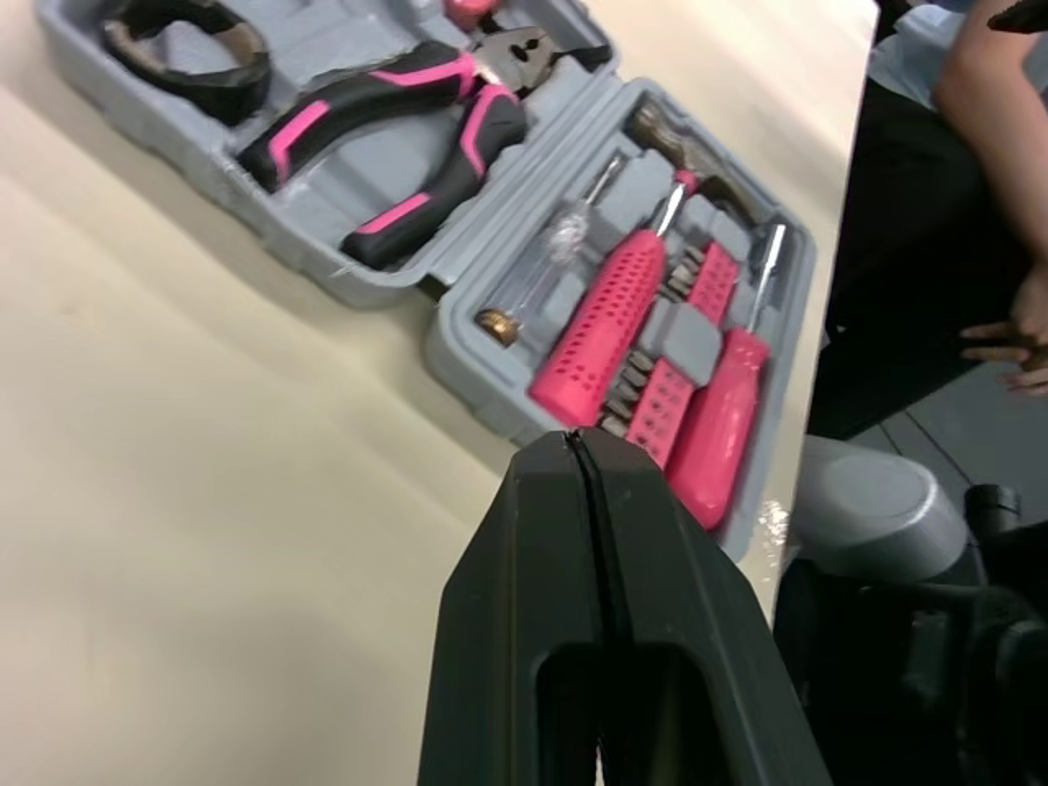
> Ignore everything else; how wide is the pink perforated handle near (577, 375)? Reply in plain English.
Width-wise, the pink perforated handle near (577, 375) comes in at 2.1 centimetres.
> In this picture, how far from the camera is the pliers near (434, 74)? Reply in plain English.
The camera sees the pliers near (434, 74) at a depth of 22.3 centimetres.
